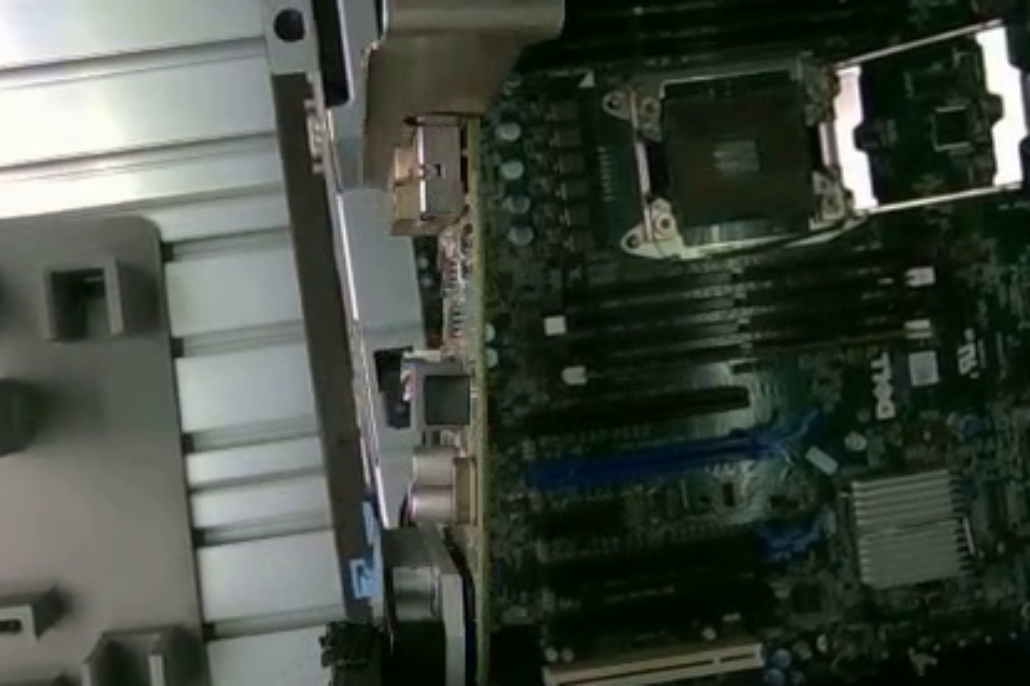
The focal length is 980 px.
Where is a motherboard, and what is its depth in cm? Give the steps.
Position in the image: (774, 284)
Edge pixels: (738, 52), (815, 684)
Span in the image = √((815 - 738)² + (684 - 52)²) = 637 px
Actual span ≈ 25.8 cm
Distance = focal length · actual span / span in the image = 980 · 25.8 / 637 = 39.7 cm
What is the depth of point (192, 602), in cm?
40.5
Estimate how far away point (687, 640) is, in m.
0.394
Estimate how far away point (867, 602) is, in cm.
40.0
